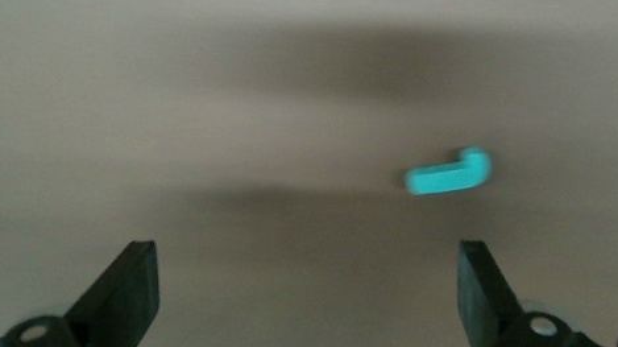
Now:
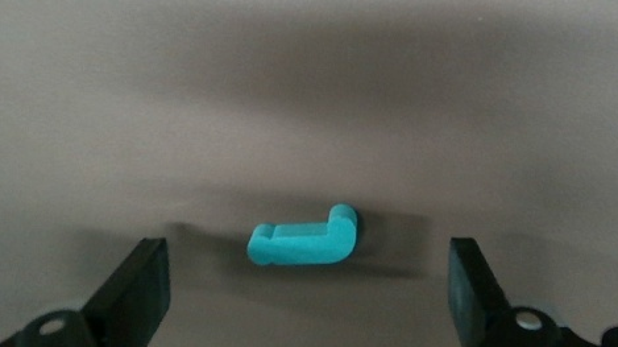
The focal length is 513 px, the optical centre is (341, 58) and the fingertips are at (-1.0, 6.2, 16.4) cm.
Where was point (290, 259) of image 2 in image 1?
[442, 187]
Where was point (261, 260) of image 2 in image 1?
[420, 191]
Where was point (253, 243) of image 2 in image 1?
[413, 179]
